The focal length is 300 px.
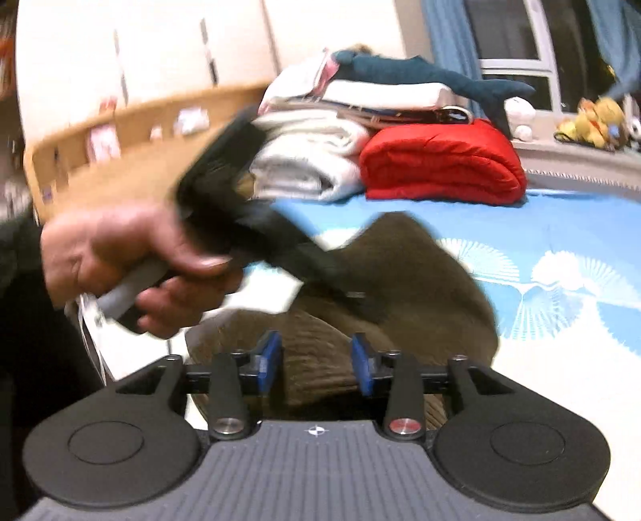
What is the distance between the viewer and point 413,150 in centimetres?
84.7

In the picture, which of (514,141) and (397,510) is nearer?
(397,510)

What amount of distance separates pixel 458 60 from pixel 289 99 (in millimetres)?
1192

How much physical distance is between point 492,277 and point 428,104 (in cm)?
64.9

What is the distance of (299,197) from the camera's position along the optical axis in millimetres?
1194

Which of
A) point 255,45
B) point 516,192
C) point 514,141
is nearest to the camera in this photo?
point 516,192

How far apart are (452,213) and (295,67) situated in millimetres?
955

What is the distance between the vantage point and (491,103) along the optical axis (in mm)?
792

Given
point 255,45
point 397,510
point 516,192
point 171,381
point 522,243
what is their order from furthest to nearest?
point 255,45 > point 516,192 > point 522,243 > point 171,381 > point 397,510

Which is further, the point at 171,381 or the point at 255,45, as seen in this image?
the point at 255,45

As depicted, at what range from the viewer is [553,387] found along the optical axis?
0.27 m

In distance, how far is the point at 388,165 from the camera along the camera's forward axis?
0.93 meters

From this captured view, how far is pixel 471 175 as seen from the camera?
799 millimetres

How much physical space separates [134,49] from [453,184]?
147.9 cm

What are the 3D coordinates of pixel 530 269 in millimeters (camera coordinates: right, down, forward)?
(426, -3, 500)

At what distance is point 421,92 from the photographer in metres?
0.84

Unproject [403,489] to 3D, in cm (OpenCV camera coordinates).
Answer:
(1.4, 3.7, 3.9)

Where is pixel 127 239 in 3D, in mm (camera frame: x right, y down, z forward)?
(-125, -21, 166)

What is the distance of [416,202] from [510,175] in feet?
1.08

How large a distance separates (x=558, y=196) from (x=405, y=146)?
587 mm

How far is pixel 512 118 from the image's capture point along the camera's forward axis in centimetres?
102.3

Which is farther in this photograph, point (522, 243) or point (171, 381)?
point (522, 243)

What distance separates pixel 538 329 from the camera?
368mm
